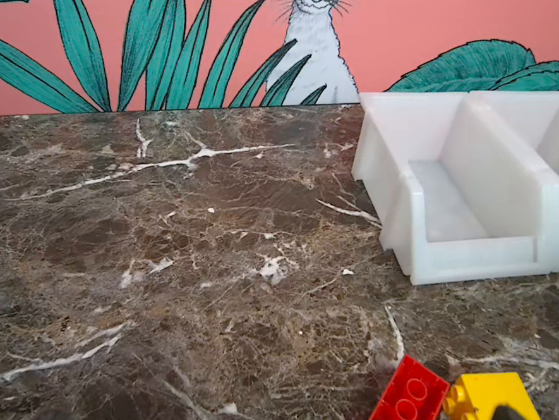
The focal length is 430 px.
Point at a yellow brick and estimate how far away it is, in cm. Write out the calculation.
Position in the image: (477, 393)
Edges: (450, 418), (527, 393)
Apparent size = sqrt((527 - 450)^2 + (418 - 393)^2) = 81 px
Real size: about 4.8 cm
Depth = focal length * real size / apparent size = 430 * 4.8 / 81 = 25.5 cm
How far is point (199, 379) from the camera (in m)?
0.285
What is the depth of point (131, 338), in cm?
30.3
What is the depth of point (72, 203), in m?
0.392
